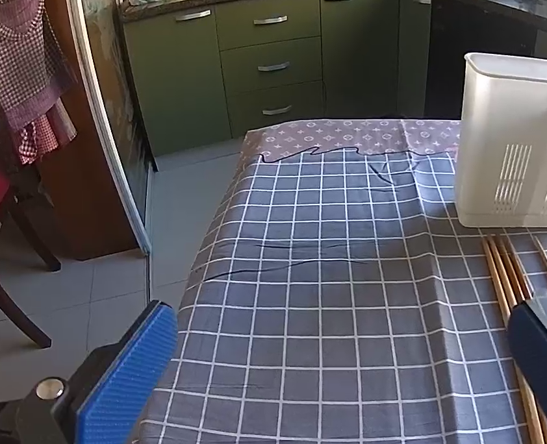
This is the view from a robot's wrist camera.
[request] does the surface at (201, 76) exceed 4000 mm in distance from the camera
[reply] no
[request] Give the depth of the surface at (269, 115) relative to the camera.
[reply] about 188.5 cm
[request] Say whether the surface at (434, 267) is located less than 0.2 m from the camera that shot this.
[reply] no
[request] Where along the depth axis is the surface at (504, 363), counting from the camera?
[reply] about 23.9 cm
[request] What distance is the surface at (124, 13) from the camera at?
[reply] about 143.0 cm
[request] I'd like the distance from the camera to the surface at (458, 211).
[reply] about 35.7 cm
